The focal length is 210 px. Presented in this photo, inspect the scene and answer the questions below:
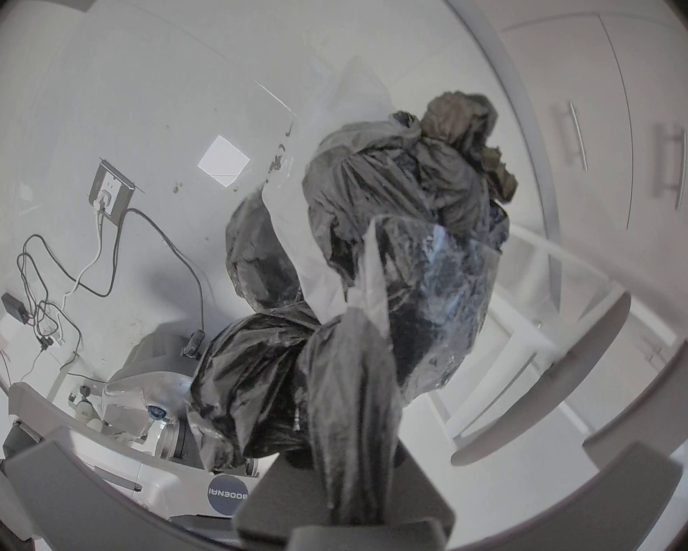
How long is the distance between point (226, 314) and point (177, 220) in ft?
0.903

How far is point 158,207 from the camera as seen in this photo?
0.356 m

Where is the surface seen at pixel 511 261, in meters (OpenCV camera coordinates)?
(0.621, -0.051, 0.663)

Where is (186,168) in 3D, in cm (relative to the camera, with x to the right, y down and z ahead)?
(-31.5, -21.4, 33.5)

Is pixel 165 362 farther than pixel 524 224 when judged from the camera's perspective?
No

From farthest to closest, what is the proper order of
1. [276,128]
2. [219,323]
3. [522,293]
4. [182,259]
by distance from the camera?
[522,293]
[219,323]
[182,259]
[276,128]

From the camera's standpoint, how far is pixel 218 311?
522 mm

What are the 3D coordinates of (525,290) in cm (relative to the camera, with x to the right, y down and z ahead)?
(82.8, 6.8, 78.7)

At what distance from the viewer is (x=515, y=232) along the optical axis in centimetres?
53.6

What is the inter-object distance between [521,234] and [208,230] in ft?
2.736

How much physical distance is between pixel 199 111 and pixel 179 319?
0.520 meters

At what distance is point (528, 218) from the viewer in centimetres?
58.1

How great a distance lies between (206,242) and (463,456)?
685 mm

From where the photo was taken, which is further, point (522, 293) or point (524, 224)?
point (522, 293)

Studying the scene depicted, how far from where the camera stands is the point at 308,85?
312 millimetres

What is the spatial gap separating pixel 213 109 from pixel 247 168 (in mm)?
137

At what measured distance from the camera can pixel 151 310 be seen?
1.534 ft

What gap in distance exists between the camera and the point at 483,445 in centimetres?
24.0

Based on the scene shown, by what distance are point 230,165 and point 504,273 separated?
0.916m

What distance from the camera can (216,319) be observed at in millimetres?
533

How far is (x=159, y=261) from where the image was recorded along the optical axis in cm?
41.5

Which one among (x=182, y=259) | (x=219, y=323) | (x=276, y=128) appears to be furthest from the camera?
(x=219, y=323)

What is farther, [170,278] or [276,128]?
[170,278]
